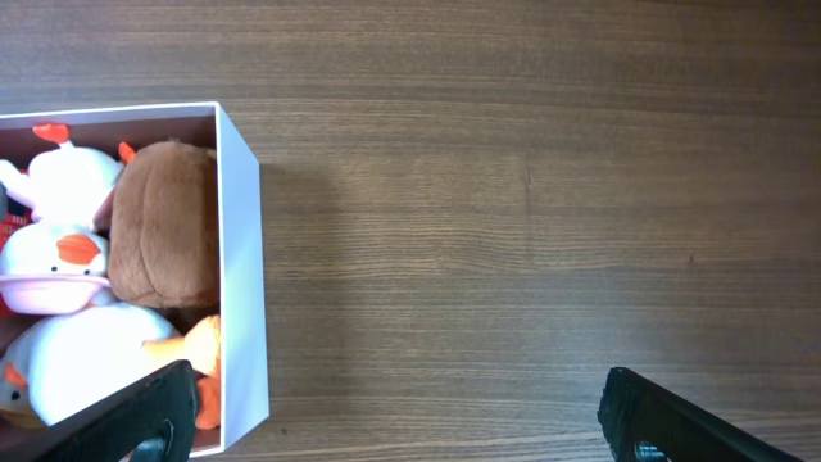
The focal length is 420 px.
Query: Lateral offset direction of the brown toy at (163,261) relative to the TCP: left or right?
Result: Left, that's it.
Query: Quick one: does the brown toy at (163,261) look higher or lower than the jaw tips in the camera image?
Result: In the camera image, the brown toy at (163,261) appears higher than the jaw tips.
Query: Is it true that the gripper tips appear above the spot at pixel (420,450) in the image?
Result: Yes.
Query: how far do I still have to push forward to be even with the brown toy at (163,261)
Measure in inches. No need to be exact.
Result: Approx. 5 in.
